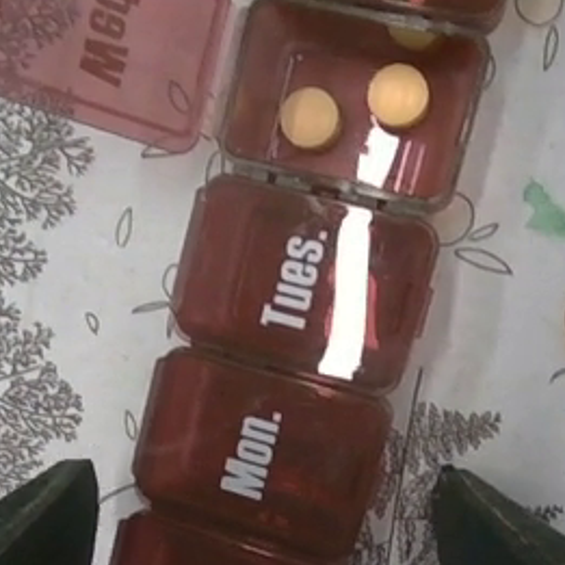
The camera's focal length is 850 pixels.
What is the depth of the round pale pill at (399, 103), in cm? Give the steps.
True size ≈ 1.0 cm
Edges: (399, 63), (399, 128)
Size in pixels = 128 - 63 = 65 px
Depth = focal length × true size / size in pixels = 850 × 1.0 / 65 = 13.1 cm
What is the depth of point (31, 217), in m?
0.166
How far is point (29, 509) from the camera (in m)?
0.121
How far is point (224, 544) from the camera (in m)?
0.139
